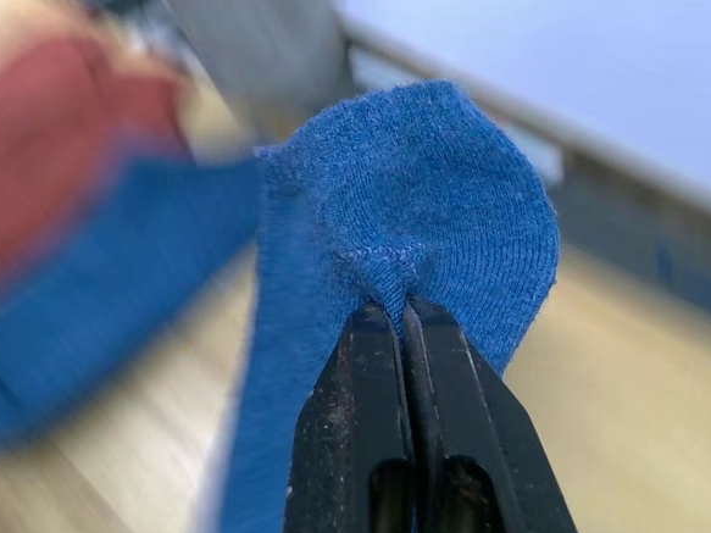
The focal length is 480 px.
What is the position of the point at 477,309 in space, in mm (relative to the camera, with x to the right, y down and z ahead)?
(29, 10, 113)

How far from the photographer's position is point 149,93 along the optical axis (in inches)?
10.33

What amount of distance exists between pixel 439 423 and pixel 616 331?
0.15m

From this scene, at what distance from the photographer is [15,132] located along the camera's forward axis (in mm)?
249

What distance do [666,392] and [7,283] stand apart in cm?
26.3

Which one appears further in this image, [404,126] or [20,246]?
[20,246]

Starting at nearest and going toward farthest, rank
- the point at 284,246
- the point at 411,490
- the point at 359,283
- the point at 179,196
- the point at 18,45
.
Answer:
the point at 411,490 < the point at 359,283 < the point at 284,246 < the point at 179,196 < the point at 18,45

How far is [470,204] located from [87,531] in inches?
6.18

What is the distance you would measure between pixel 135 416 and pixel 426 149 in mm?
139

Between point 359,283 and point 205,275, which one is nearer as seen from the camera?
point 359,283

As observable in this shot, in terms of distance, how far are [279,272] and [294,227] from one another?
0.060 ft

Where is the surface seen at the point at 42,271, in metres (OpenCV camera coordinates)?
(-0.133, 0.002, 0.198)

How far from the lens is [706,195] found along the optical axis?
88.7 cm

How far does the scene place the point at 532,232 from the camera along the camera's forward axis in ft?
0.38

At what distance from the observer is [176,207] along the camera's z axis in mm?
218

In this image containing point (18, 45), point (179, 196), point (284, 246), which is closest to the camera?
point (284, 246)

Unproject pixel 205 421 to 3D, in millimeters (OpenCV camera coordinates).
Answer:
(-53, 55, 169)

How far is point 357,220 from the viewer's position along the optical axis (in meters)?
0.11

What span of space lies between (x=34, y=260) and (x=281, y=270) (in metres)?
0.13

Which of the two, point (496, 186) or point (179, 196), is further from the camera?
point (179, 196)

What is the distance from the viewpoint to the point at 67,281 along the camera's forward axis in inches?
7.64

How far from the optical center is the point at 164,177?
0.747 feet

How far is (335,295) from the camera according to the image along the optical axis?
0.12m
